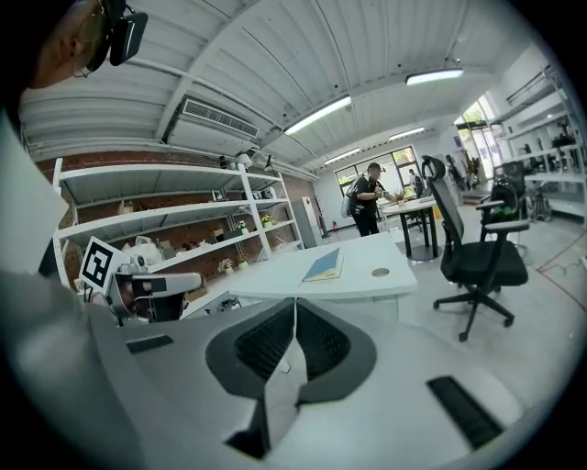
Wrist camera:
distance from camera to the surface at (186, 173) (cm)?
120 cm
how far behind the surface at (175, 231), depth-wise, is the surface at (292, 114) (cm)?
68 cm
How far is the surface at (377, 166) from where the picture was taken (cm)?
184 cm
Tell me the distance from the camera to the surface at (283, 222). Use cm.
237 cm
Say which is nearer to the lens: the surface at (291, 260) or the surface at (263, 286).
the surface at (263, 286)
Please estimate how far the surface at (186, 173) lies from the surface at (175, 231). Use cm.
74 cm
